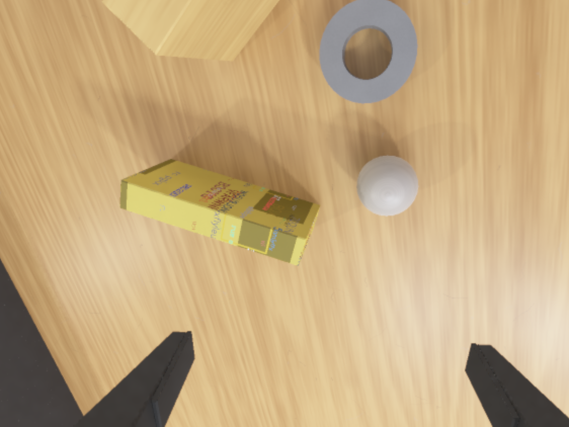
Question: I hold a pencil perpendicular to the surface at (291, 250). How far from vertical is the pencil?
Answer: 0 degrees

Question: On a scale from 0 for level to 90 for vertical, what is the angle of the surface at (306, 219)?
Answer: 90 degrees

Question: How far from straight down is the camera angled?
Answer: 26 degrees

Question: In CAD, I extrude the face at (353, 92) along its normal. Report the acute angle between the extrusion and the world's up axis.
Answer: 0 degrees

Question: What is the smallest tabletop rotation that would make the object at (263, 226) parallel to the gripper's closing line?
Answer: 13 degrees

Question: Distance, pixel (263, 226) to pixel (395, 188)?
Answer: 9.0 centimetres

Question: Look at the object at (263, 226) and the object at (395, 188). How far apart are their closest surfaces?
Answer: 3.5 centimetres

